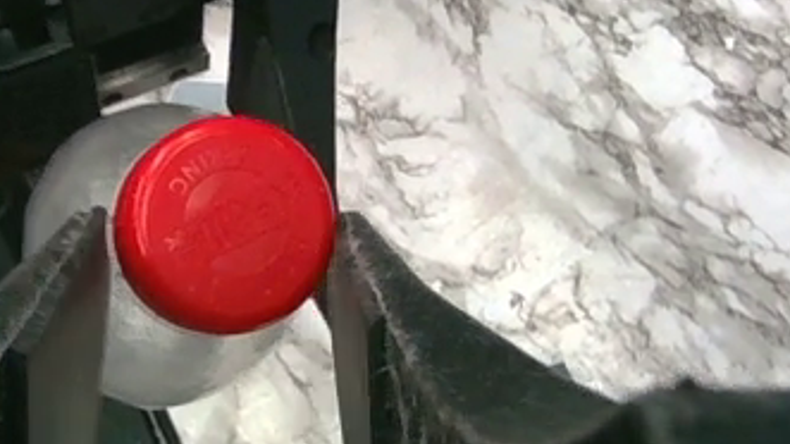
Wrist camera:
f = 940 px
Query: How far are the pincers' tips from the bottle seen at (220, 206)? Tell me briefly.
Result: 0.8cm, roughly.
